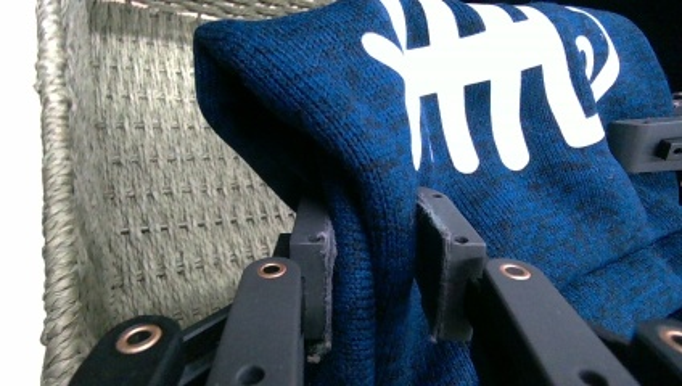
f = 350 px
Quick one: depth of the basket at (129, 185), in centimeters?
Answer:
The basket at (129, 185) sits about 21.5 centimeters away.
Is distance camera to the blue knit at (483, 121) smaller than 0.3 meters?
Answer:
Yes.
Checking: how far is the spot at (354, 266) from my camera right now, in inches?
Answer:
I'd say 3.3 inches.
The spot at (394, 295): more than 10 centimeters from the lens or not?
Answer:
No.
